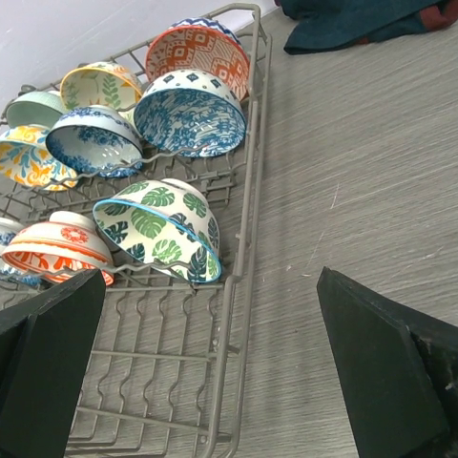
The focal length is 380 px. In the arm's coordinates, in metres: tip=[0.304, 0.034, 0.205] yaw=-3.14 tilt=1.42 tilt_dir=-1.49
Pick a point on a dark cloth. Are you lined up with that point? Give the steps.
Dark cloth: pixel (331, 24)
Where the gripper would land if lowered straight down: (327, 362)
Error right in the image ≈ 0.067 m
Error up in the image ≈ 0.363 m
Image right, in the arm's axes = (cos(yaw), sin(yaw)) = (cos(-3.14), sin(-3.14)) = (-1.000, -0.002)
Image up, in the arm's axes = (-sin(yaw), cos(yaw)) = (0.002, -1.000)
Move = error right × image right + error up × image up = 0.067 × (-1.000, -0.002) + 0.363 × (0.002, -1.000) = (-0.066, -0.363) m
New position = tip + move = (0.304, 0.034) + (-0.066, -0.363) = (0.238, -0.329) m
Length of the move = √((-0.066)² + (-0.363)²) = 0.369 m
Lined up (within 0.02 m)? 0.369 ≥ 0.02, so no
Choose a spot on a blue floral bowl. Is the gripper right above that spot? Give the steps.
Blue floral bowl: pixel (92, 140)
Where the gripper would land if lowered straight down: (327, 362)
Error right in the image ≈ -0.248 m
Error up in the image ≈ 0.291 m
Image right, in the arm's axes = (cos(yaw), sin(yaw)) = (cos(-3.14), sin(-3.14)) = (-1.000, -0.002)
Image up, in the arm's axes = (-sin(yaw), cos(yaw)) = (0.002, -1.000)
Move = error right × image right + error up × image up = -0.248 × (-1.000, -0.002) + 0.291 × (0.002, -1.000) = (0.249, -0.291) m
New position = tip + move = (0.304, 0.034) + (0.249, -0.291) = (0.553, -0.257) m
Length of the move = √(0.249² + (-0.291)²) = 0.383 m
Lined up (within 0.02 m)? 0.383 ≥ 0.02, so no
